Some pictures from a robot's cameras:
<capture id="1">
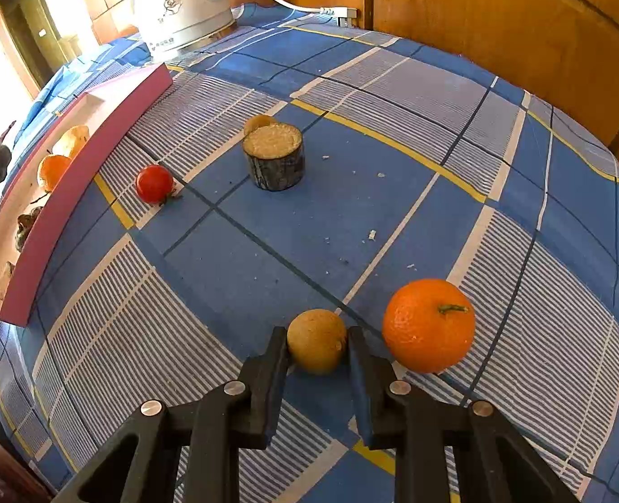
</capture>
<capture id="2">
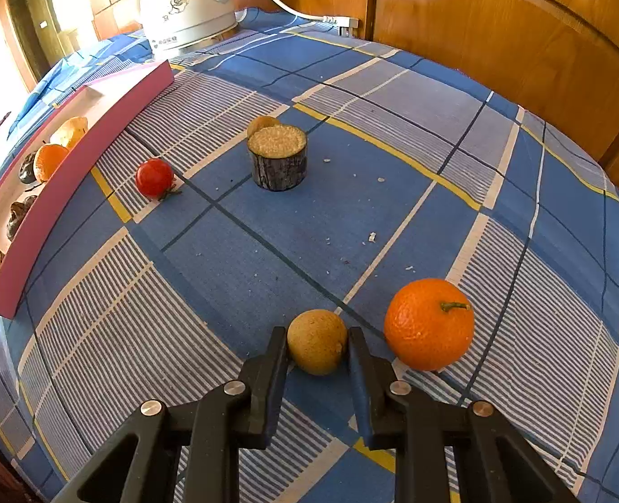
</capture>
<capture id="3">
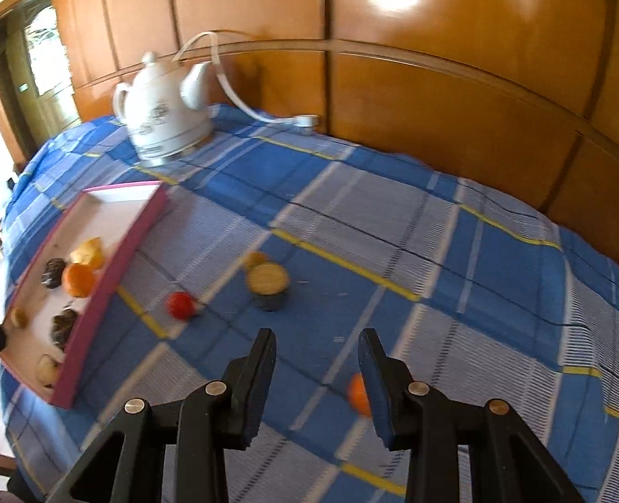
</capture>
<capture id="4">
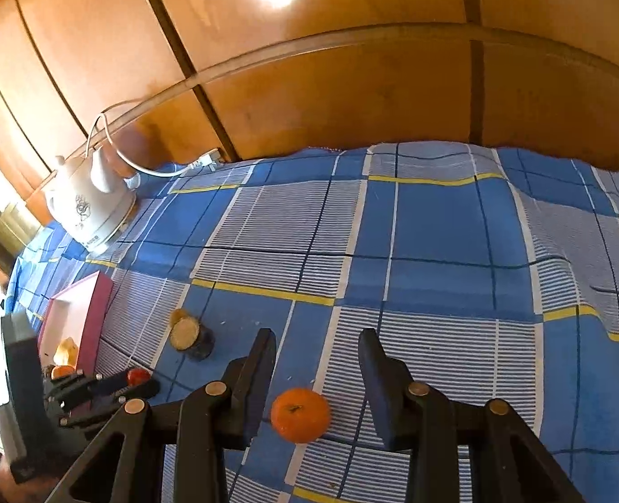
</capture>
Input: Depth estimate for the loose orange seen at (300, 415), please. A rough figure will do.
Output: 15 cm or so.
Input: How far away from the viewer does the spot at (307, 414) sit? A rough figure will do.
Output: Somewhere near 15 cm.
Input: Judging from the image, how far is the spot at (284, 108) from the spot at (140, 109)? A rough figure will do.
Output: 28 cm or so.
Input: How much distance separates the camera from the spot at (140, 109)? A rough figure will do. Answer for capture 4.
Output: It's about 39 cm away.
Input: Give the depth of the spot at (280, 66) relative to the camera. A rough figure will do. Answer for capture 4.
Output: About 30 cm.
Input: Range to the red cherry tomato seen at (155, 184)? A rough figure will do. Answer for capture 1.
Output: It's about 15 cm away.
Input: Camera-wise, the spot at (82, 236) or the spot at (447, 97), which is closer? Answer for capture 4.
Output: I'd say the spot at (447, 97).
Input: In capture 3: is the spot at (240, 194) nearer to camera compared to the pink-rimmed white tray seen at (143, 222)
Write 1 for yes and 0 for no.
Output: 0
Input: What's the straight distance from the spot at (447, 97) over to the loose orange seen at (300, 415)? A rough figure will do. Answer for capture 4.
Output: Straight line: 36 cm.
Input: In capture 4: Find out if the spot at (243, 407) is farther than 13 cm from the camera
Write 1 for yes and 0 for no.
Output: 0
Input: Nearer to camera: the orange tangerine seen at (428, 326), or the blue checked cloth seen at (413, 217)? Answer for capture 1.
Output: The closer one is the orange tangerine.
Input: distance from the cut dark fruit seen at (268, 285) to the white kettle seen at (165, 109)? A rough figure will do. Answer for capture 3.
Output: Estimated: 33 cm.
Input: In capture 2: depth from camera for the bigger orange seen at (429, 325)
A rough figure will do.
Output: Maybe 9 cm.
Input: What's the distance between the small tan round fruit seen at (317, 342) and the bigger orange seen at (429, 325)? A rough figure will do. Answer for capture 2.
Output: Just about 4 cm.
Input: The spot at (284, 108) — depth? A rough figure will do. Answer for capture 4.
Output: 35 cm or so.
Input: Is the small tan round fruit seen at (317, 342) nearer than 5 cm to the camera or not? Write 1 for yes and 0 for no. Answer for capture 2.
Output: 0
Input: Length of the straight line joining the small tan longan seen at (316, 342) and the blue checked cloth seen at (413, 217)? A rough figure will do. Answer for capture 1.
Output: Straight line: 9 cm.
